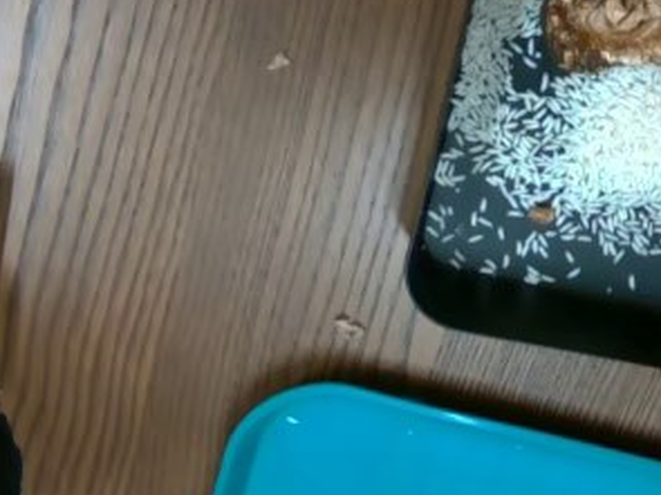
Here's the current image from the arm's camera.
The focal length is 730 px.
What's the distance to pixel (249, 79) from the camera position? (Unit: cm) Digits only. 28.9
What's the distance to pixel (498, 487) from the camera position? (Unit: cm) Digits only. 34.4
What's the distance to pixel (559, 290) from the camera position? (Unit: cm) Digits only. 30.8
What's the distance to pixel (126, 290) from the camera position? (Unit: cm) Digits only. 32.4
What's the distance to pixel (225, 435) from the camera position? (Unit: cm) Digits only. 34.6
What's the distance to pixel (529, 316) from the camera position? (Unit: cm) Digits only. 30.4
